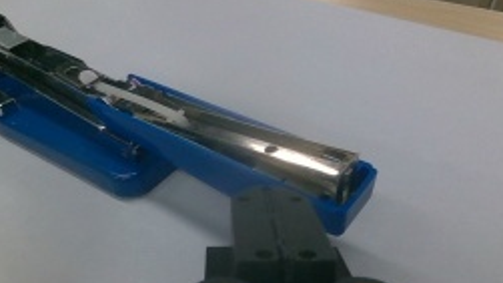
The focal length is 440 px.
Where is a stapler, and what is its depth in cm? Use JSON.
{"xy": [155, 127], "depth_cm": 15.9}
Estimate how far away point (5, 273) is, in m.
0.15
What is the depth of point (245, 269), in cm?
7.5
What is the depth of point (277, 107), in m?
0.22
